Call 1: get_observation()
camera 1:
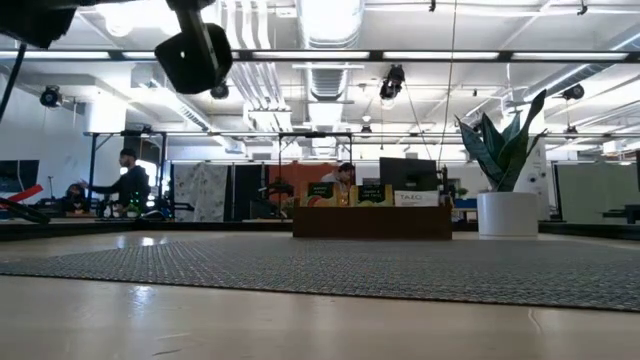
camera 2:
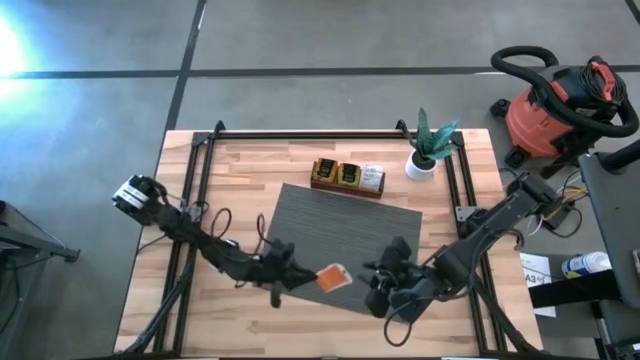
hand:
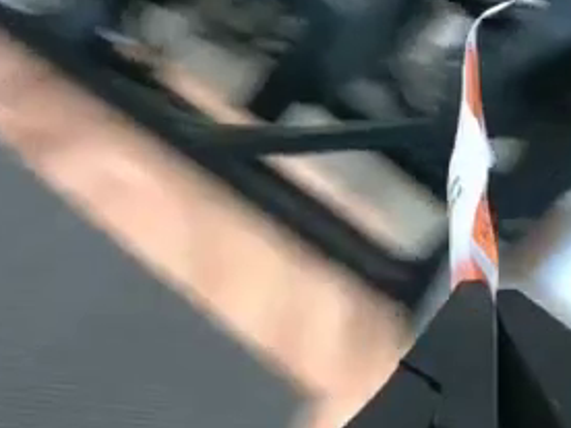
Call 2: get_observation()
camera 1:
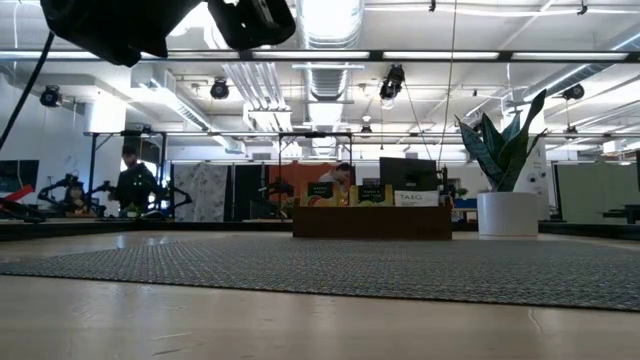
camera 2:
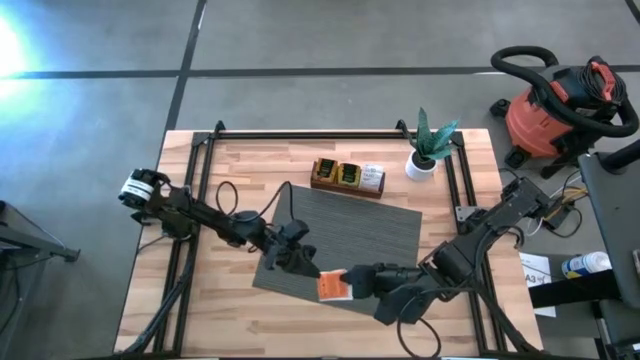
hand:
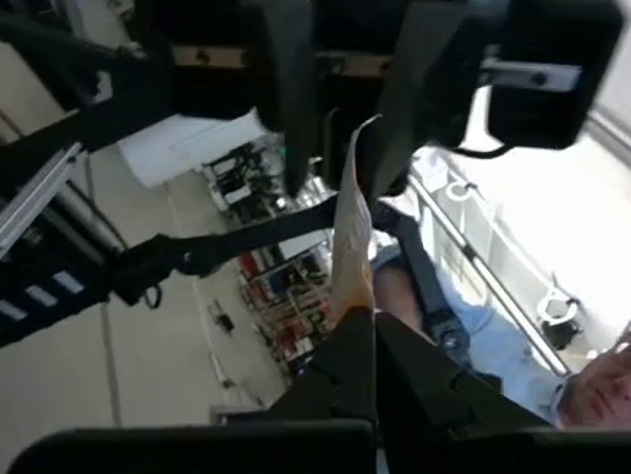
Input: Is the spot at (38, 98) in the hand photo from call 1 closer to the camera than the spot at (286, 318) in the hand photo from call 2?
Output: Yes.
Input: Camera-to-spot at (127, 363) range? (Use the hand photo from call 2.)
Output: Approx. 2269 millimeters.
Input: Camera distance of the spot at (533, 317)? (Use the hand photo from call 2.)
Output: Approx. 3920 millimeters.
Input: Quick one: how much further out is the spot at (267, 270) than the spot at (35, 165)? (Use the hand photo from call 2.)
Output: Approx. 5052 millimeters.
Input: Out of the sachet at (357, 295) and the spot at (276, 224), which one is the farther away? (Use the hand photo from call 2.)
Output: The spot at (276, 224).
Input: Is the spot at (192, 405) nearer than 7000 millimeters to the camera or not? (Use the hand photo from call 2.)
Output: Yes.
